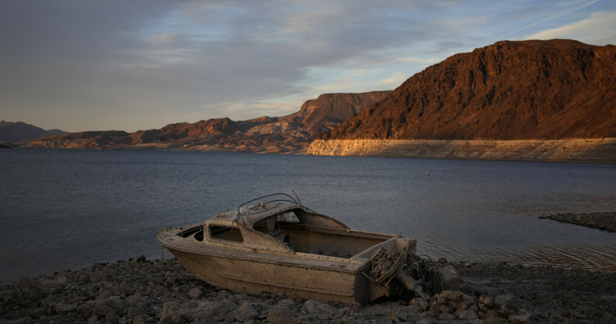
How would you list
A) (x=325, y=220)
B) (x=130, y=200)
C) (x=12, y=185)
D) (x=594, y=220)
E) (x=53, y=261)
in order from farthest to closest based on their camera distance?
(x=12, y=185), (x=130, y=200), (x=594, y=220), (x=53, y=261), (x=325, y=220)

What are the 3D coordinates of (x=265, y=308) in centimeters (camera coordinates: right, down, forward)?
(-66, 229, 693)

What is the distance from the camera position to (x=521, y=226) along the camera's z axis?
1873cm

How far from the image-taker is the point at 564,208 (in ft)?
79.5

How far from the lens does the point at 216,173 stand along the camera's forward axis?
5688cm

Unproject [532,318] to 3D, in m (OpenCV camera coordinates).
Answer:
(3.06, 2.14, 6.10)

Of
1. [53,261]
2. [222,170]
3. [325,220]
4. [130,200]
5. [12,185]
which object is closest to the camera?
[325,220]

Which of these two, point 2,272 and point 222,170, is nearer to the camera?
point 2,272

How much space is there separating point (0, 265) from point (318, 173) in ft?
171

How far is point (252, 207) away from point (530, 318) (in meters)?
5.64

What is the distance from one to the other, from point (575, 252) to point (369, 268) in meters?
9.43

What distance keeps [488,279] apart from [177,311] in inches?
274

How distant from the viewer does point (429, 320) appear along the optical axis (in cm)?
630

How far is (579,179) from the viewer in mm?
49032

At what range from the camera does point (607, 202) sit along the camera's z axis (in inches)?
1061

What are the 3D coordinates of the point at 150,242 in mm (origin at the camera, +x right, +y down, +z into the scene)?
(-5276, 2685, 14747)

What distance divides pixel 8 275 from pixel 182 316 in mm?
6839

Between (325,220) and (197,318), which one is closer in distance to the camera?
(197,318)

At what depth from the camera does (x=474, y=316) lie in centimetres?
635

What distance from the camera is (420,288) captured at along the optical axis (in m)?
7.46

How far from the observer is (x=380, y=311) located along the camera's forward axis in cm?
699

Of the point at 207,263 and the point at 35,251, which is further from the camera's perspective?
the point at 35,251

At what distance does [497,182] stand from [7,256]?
42860 millimetres
